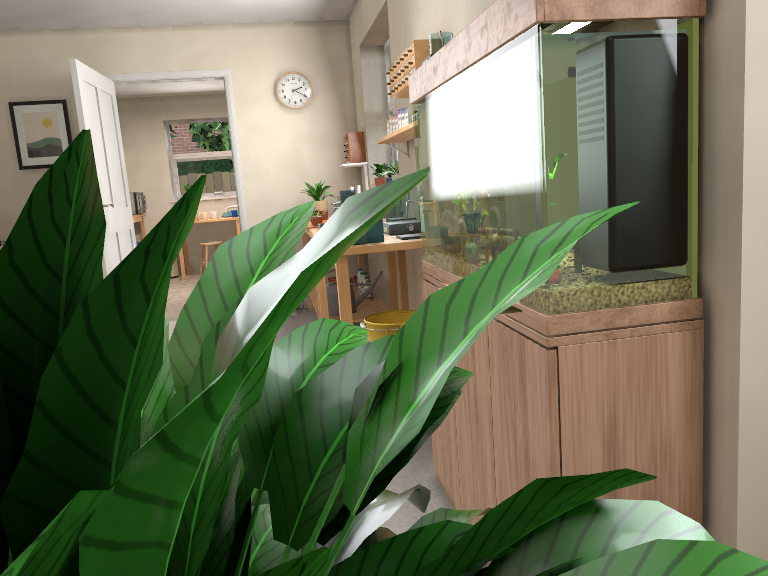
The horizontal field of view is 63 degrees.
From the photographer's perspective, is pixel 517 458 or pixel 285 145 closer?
pixel 517 458

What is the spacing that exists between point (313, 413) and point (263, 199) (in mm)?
5099

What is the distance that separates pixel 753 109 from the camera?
1.030 metres

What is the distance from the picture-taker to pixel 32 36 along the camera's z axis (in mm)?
4847

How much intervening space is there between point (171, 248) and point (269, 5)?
16.392 ft

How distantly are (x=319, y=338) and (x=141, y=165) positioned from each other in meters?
8.711

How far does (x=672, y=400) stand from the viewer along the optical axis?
1.176 metres

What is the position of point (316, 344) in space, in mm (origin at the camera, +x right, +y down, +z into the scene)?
(-50, 42, 462)

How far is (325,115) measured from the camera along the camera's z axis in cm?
531.4

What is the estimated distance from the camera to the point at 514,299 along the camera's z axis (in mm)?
282

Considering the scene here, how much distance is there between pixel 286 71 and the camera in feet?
17.087

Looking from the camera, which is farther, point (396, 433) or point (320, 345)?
point (320, 345)

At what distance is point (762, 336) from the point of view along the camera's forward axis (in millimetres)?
1097

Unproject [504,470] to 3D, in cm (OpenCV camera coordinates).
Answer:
(27.3, 41.4, 142.1)

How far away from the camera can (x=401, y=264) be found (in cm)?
368.2

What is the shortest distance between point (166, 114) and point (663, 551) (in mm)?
8944

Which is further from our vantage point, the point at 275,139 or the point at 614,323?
the point at 275,139

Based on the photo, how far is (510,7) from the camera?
1126 mm

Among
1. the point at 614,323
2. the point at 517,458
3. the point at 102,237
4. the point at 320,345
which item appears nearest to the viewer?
the point at 102,237

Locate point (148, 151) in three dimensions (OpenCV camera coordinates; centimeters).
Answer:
(-315.1, -182.6, 838.2)

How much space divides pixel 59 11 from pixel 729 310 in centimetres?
485.3

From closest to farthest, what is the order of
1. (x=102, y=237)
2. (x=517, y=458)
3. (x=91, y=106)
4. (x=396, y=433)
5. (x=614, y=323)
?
(x=102, y=237) → (x=396, y=433) → (x=614, y=323) → (x=517, y=458) → (x=91, y=106)

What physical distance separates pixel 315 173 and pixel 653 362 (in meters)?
4.492
